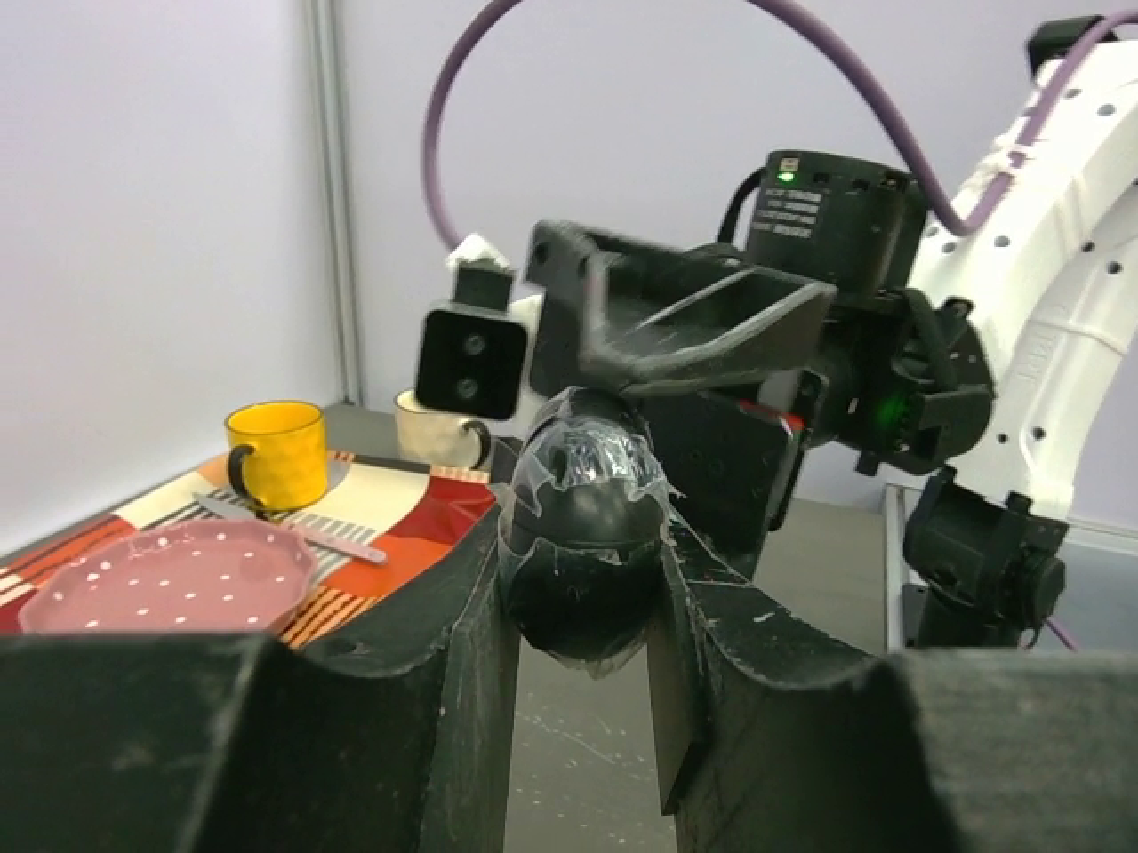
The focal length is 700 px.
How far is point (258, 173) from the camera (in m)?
0.809
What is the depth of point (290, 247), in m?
0.877
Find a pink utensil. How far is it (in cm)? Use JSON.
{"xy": [210, 573], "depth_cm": 56.1}
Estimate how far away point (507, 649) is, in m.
0.109
